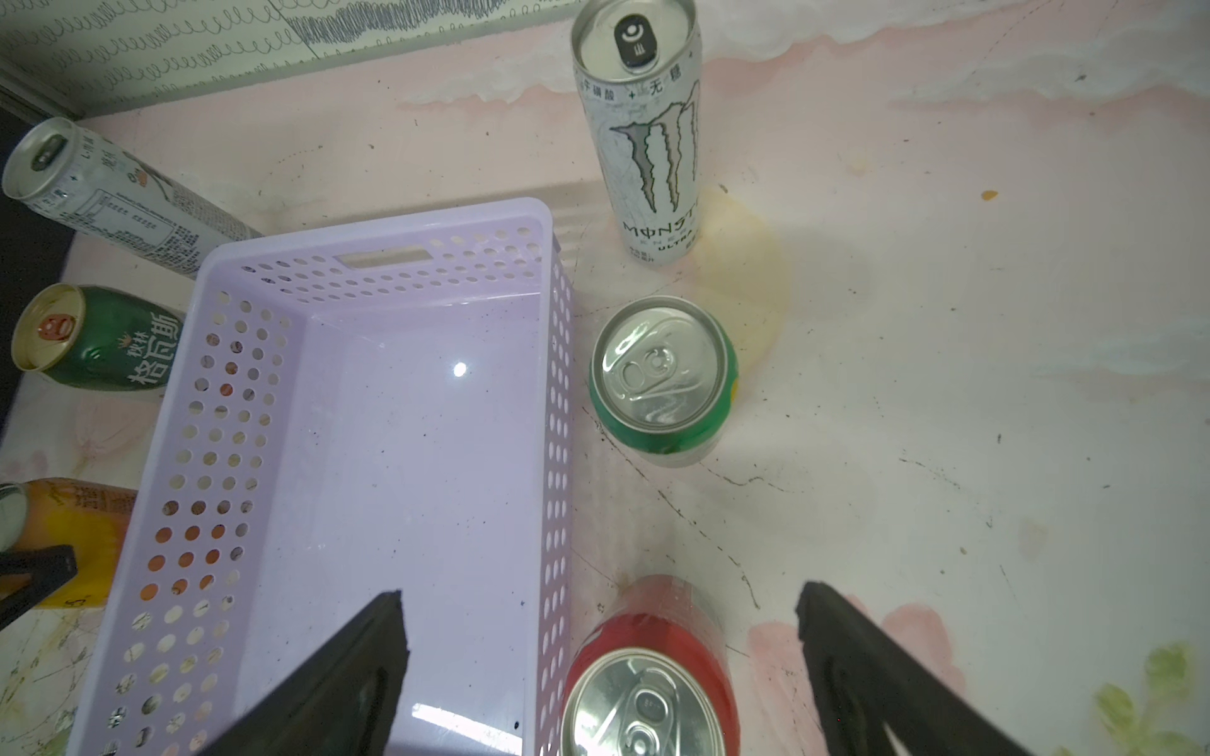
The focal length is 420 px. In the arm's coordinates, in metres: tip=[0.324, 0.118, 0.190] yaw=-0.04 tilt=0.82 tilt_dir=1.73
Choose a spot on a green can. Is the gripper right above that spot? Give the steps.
Green can: pixel (660, 377)
Going straight down, the gripper lands at: (659, 559)
Error right in the image ~ 0.011 m
Error up in the image ~ 0.071 m
Image right, in the arm's axes = (cos(yaw), sin(yaw)) = (cos(-0.04), sin(-0.04)) = (0.999, -0.040)
Image up, in the arm's axes = (-sin(yaw), cos(yaw)) = (0.040, 0.999)
Move = error right * image right + error up * image up = 0.011 * (0.999, -0.040) + 0.071 * (0.040, 0.999) = (0.014, 0.070) m
New position = tip + move = (0.324, 0.118) + (0.014, 0.070) = (0.338, 0.188) m
Distance to move = sqrt(0.014**2 + 0.070**2) = 0.071 m
Lined up (within 0.02 m)? 0.071 >= 0.02, so no
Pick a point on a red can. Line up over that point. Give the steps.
Red can: pixel (648, 707)
Going straight down, the gripper lands at: (659, 559)
Error right in the image ~ 0.003 m
Error up in the image ~ -0.037 m
Image right, in the arm's axes = (cos(yaw), sin(yaw)) = (cos(-0.04), sin(-0.04)) = (0.999, -0.040)
Image up, in the arm's axes = (-sin(yaw), cos(yaw)) = (0.040, 0.999)
Move = error right * image right + error up * image up = 0.003 * (0.999, -0.040) + (-0.037) * (0.040, 0.999) = (0.002, -0.037) m
New position = tip + move = (0.324, 0.118) + (0.002, -0.037) = (0.326, 0.081) m
Distance to move = sqrt(0.002**2 + (-0.037)**2) = 0.037 m
Lined up before moving (within 0.02 m)? 0.037 >= 0.02, so no
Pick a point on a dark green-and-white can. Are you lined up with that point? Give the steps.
Dark green-and-white can: pixel (98, 341)
Going straight down, the gripper lands at: (659, 559)
Error right in the image ~ -0.334 m
Error up in the image ~ 0.114 m
Image right, in the arm's axes = (cos(yaw), sin(yaw)) = (cos(-0.04), sin(-0.04)) = (0.999, -0.040)
Image up, in the arm's axes = (-sin(yaw), cos(yaw)) = (0.040, 0.999)
Move = error right * image right + error up * image up = -0.334 * (0.999, -0.040) + 0.114 * (0.040, 0.999) = (-0.329, 0.127) m
New position = tip + move = (0.324, 0.118) + (-0.329, 0.127) = (-0.005, 0.245) m
Distance to move = sqrt((-0.329)**2 + 0.127**2) = 0.353 m
Lined up (within 0.02 m)? 0.353 >= 0.02, so no
